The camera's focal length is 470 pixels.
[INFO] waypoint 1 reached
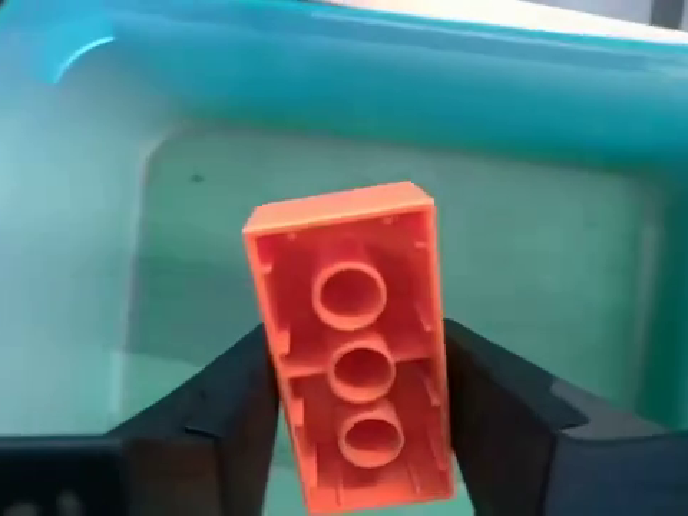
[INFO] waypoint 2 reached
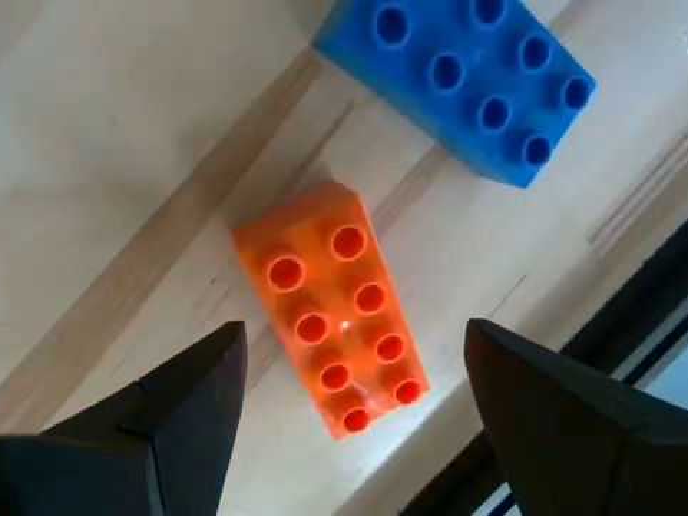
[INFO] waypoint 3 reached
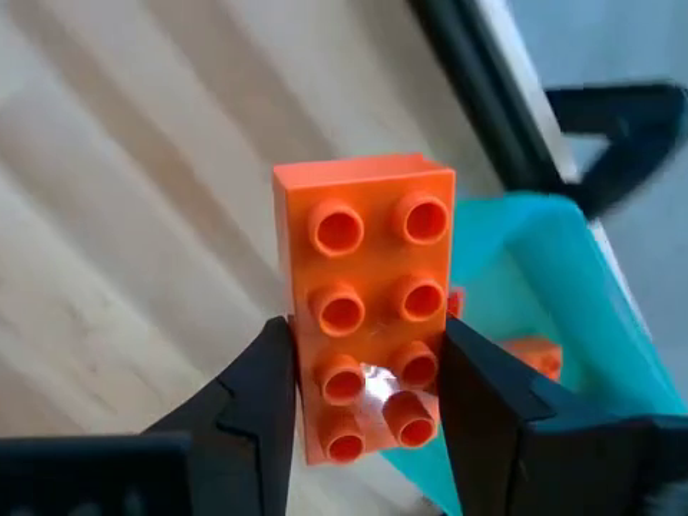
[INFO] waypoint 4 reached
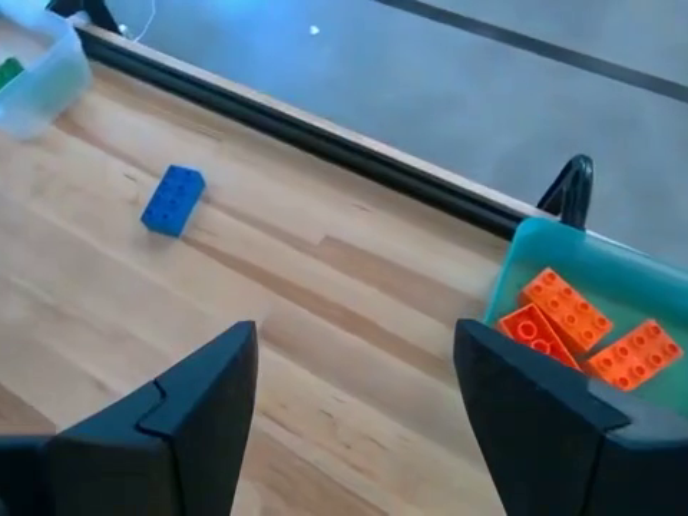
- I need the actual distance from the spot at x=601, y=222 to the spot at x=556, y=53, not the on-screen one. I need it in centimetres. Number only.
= 70
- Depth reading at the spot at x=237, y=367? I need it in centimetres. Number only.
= 8
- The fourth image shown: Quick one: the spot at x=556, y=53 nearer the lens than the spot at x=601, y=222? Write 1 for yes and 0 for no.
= 0
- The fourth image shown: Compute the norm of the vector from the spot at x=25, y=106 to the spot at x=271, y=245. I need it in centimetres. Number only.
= 30
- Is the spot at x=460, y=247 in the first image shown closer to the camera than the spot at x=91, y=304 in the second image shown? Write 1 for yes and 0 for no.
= 0
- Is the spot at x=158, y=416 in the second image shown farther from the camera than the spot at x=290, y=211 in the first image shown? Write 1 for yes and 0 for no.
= 0
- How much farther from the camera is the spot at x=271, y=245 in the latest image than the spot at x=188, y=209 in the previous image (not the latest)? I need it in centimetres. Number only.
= 21
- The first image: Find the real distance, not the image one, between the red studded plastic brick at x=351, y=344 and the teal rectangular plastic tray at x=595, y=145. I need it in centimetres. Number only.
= 11
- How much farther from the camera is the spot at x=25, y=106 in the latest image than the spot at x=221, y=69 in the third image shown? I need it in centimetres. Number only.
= 25
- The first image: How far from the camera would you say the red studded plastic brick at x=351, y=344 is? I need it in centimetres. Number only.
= 8
